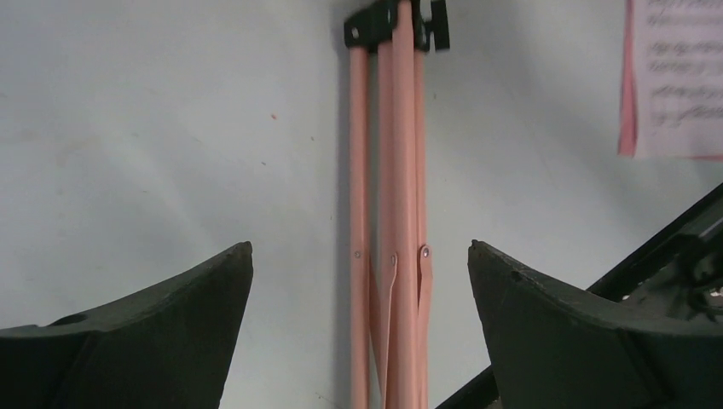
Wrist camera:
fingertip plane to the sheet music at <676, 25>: 26 centimetres
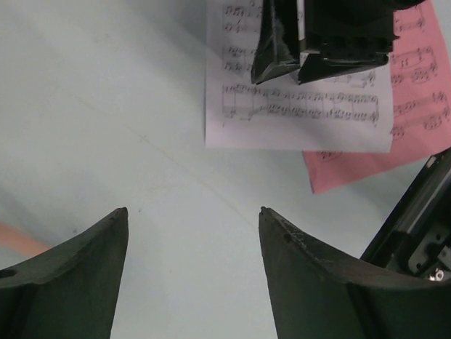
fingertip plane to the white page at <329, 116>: 18 centimetres
